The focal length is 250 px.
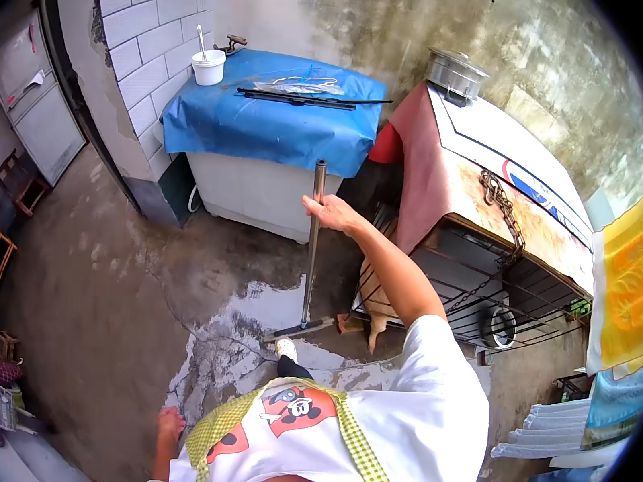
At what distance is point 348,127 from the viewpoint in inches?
29.25

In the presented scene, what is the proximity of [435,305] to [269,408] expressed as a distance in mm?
286

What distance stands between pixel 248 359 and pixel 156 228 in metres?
0.980

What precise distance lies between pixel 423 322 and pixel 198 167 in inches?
43.78

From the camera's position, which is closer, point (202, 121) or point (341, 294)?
point (202, 121)

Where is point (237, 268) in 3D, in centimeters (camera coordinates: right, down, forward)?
(-47.2, 15.1, 132.8)

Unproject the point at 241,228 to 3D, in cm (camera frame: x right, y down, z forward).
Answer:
(-49.0, -7.7, 146.2)

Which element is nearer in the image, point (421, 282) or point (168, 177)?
point (421, 282)

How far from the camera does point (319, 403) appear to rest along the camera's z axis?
0.778 feet

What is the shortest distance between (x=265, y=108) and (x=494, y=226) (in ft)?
2.489

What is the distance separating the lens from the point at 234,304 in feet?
4.037

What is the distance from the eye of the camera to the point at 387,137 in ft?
3.921

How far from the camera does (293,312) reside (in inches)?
52.02

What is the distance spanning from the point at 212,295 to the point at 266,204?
0.567m

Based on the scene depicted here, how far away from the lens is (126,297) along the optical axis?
1035mm

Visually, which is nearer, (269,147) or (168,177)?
(269,147)

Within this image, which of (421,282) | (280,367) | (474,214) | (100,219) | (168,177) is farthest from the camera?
(100,219)

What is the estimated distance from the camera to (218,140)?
0.782m

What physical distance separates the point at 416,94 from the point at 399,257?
0.932m

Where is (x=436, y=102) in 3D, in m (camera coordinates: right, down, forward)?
(0.435, -0.512, 0.740)

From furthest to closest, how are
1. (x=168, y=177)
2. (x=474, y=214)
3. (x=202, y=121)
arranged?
(x=168, y=177)
(x=202, y=121)
(x=474, y=214)

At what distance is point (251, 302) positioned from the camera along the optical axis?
1254 mm

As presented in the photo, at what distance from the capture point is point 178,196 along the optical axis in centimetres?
120.5
